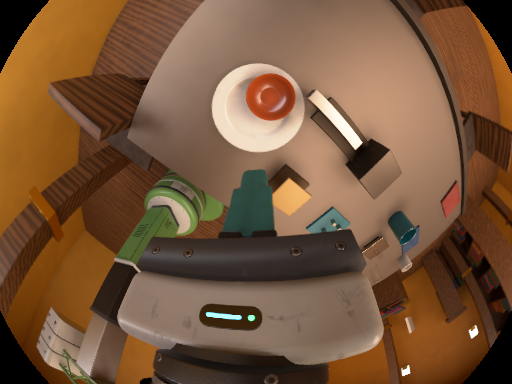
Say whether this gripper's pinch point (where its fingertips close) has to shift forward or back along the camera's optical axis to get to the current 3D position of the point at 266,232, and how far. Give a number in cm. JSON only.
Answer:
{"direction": "back", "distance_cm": 7.3}

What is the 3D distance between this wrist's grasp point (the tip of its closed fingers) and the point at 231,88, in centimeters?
31.9

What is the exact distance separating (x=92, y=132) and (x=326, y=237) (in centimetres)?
54.2

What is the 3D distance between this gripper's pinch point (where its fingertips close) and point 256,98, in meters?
0.302

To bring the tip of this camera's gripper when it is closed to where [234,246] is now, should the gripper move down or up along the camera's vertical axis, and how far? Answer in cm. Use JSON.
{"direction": "down", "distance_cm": 2.9}

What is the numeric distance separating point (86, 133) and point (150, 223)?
1.573 metres

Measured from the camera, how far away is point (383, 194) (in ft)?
1.678

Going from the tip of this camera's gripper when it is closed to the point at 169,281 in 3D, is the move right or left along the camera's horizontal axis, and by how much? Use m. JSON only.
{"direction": "left", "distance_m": 0.032}

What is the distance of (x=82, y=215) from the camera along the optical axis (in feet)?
6.087

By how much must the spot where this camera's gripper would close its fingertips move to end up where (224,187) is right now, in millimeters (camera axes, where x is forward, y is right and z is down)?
(372, -99, -6)

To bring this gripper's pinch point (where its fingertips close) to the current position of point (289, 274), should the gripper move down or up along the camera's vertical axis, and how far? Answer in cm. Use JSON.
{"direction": "down", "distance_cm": 3.5}

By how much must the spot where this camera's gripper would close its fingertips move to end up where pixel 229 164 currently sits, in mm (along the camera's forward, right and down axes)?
(329, -77, -72)

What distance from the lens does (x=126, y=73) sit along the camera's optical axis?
85.9cm

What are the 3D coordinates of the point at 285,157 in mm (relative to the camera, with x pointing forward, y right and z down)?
(463, 82, -96)

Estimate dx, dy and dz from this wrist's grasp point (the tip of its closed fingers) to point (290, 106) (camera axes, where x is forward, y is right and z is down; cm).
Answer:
(19.4, 7.8, -18.7)

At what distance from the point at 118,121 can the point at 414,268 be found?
4918 mm

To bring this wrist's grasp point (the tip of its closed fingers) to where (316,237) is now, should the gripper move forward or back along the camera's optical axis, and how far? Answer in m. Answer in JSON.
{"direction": "back", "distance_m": 0.090}

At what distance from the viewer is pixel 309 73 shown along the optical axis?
13.13 inches

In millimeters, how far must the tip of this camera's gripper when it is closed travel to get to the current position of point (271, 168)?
338

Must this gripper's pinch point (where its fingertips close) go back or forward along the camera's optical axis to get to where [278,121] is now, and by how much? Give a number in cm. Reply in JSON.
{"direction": "forward", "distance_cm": 25.1}
